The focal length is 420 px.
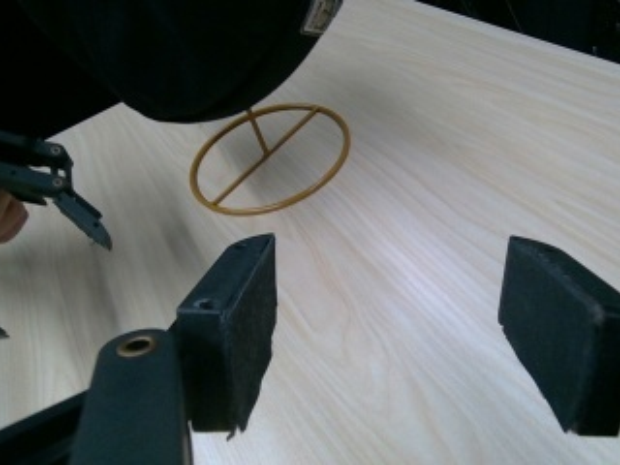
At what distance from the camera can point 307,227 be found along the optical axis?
342mm

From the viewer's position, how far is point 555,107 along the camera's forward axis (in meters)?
0.353

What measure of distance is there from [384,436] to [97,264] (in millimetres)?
286

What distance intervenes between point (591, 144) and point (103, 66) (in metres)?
0.354

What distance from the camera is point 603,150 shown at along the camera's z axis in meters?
0.308

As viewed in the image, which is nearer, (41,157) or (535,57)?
(41,157)

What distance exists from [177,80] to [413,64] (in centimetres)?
28.9

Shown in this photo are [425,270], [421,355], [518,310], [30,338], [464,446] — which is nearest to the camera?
[518,310]

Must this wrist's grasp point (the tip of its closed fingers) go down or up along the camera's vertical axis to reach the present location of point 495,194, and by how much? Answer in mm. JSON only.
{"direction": "up", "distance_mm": 35}

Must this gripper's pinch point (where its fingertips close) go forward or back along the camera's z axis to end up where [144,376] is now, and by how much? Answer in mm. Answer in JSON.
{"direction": "back", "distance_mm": 51}

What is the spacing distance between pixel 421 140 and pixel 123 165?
322 mm

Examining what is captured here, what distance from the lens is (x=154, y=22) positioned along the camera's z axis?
23.8 cm

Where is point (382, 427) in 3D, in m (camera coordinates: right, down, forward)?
(0.041, 0.108, 0.229)

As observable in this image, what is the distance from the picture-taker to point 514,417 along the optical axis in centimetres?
21.2

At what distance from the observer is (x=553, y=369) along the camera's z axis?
7.5 centimetres

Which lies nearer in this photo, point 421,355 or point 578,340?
point 578,340

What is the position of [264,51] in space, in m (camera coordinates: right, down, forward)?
(-0.026, -0.105, 0.247)

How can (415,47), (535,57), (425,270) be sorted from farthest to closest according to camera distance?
1. (415,47)
2. (535,57)
3. (425,270)

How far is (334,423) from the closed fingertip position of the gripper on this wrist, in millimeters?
163

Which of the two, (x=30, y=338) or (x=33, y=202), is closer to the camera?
(x=33, y=202)

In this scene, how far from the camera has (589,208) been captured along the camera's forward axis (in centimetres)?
27.9

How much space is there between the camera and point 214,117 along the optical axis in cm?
30.3

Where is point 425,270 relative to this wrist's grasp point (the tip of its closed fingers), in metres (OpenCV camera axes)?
(0.061, 0.020, 0.175)

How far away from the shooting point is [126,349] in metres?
0.067

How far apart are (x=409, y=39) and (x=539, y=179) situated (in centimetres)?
27.2

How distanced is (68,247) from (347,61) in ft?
1.173

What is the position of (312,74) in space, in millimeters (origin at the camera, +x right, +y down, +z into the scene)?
(5, -187, 501)
